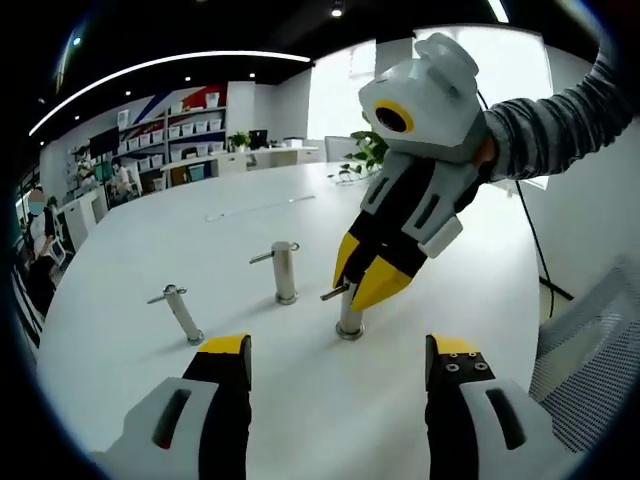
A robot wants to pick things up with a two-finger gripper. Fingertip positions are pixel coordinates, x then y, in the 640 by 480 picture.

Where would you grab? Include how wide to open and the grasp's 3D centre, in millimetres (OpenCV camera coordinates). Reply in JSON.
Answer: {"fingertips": [[270, 264], [295, 283]], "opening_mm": 43, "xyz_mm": [-50, 28, 205]}

